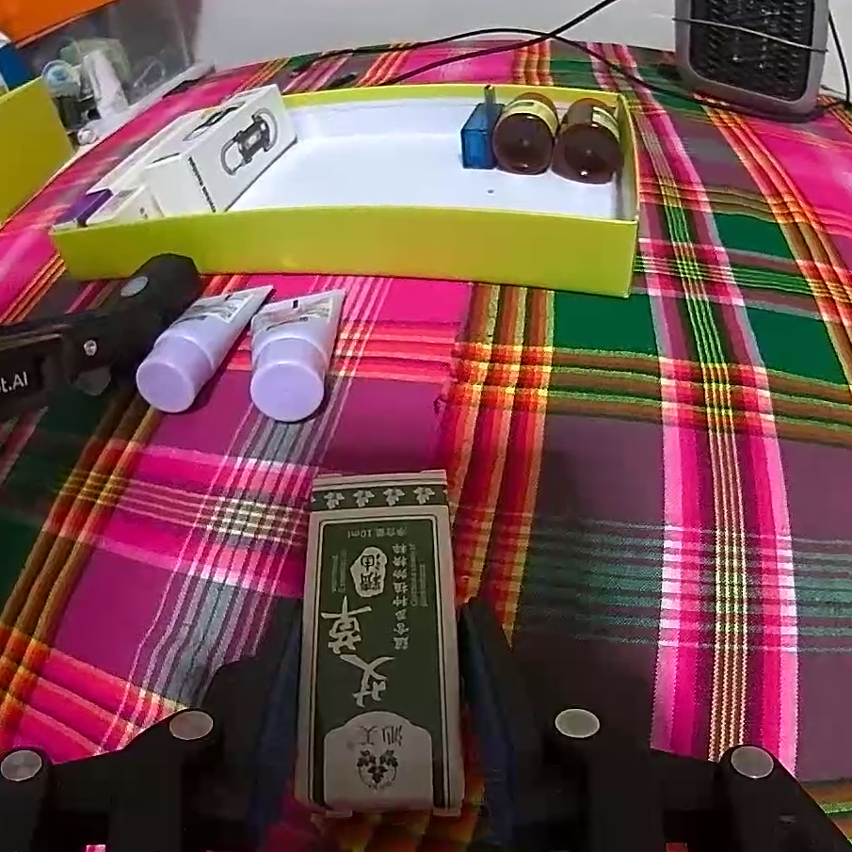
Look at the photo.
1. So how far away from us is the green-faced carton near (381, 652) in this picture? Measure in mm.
Roughly 105 millimetres
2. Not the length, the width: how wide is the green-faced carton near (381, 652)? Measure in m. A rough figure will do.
Roughly 0.03 metres
